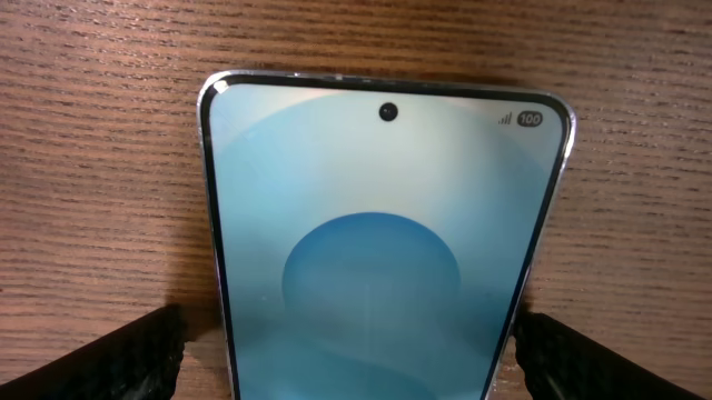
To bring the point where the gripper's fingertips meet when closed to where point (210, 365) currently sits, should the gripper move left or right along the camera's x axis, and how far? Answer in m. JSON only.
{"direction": "left", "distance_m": 0.042}

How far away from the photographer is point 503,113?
0.234 ft

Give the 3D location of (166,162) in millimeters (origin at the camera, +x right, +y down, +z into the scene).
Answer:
(-42, -9, 79)

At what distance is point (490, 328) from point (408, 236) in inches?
1.48

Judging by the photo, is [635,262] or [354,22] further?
[635,262]

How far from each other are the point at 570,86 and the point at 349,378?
0.296ft

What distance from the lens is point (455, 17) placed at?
68mm

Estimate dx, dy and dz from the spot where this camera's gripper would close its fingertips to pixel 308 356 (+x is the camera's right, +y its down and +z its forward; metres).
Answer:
(-0.012, 0.008, 0.000)

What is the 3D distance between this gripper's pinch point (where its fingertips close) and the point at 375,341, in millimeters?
7

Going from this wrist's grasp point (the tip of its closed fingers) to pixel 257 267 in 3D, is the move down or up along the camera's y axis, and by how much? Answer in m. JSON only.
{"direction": "up", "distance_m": 0.018}

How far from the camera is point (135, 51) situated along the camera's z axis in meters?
0.07

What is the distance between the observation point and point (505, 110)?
7.1 centimetres

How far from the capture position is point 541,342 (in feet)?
0.29

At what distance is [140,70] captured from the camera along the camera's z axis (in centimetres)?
7.1

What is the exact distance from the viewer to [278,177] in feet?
0.24

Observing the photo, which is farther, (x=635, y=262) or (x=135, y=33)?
(x=635, y=262)

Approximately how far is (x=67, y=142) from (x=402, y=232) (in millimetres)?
75

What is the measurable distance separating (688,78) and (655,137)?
0.042 feet

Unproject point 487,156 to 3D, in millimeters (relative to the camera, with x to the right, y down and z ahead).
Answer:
(27, -9, 74)

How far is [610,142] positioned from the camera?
3.14 inches

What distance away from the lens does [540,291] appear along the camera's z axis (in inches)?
3.79

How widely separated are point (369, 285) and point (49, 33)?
8.3 centimetres

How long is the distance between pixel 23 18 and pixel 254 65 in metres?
0.04

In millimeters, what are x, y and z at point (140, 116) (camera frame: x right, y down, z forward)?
(-45, -18, 75)
